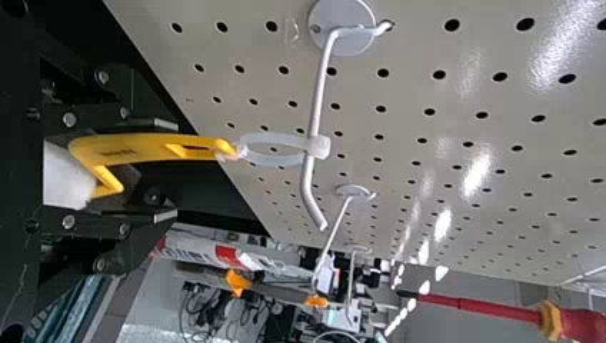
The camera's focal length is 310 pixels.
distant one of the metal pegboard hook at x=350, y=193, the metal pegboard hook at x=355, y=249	metal pegboard hook at x=355, y=249
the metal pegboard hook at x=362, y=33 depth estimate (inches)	5.8
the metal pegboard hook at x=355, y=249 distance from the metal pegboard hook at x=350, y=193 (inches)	6.8
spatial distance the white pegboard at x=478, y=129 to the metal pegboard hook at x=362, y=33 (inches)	3.9
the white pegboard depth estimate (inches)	7.5
